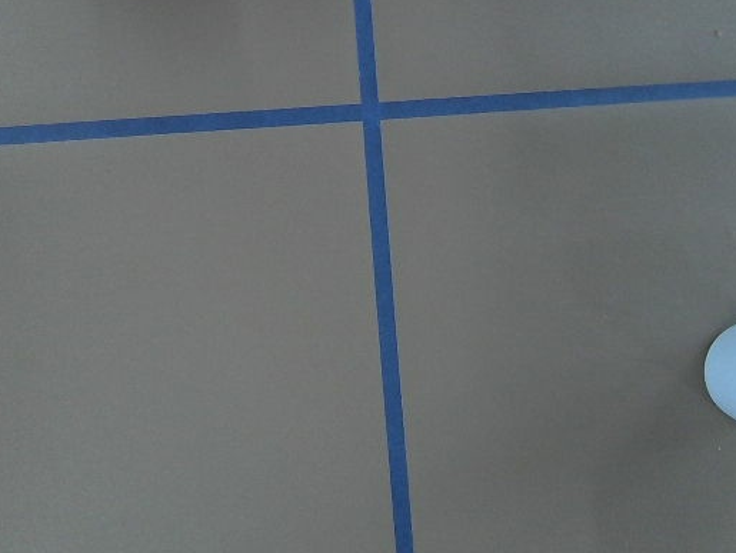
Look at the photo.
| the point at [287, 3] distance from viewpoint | 37 cm |
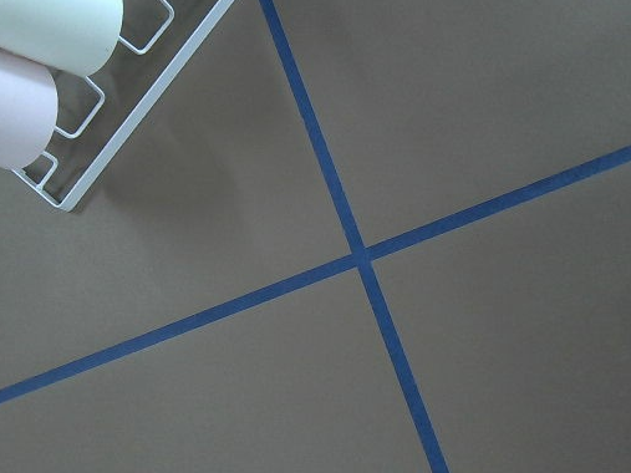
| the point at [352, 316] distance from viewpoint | 39 cm |
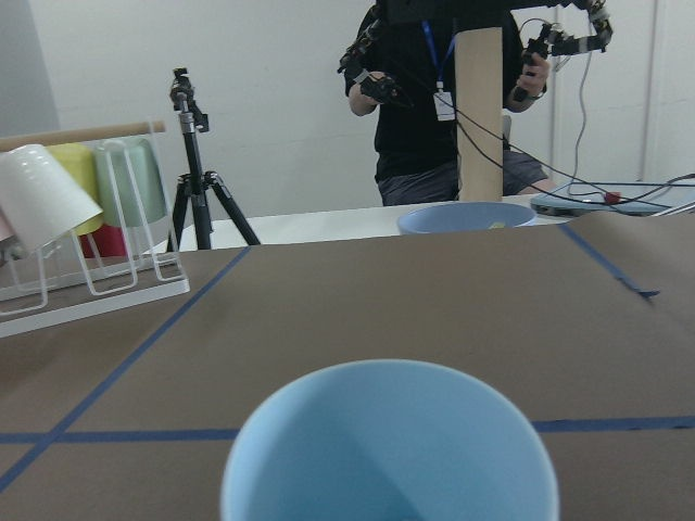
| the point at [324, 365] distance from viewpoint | 36 cm |
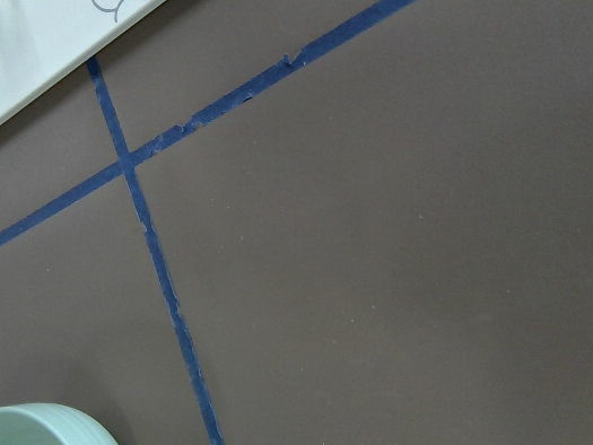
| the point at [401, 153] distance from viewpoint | 27 cm |
